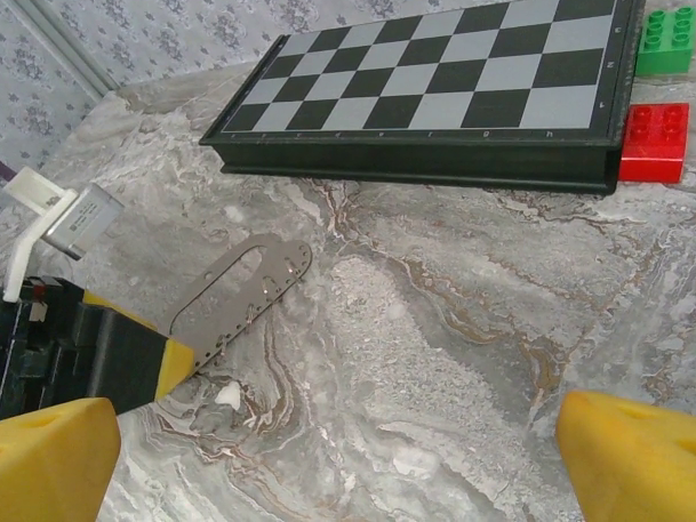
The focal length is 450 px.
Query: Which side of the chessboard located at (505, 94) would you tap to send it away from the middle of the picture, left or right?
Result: left
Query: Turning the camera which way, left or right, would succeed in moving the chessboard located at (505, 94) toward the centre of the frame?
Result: right
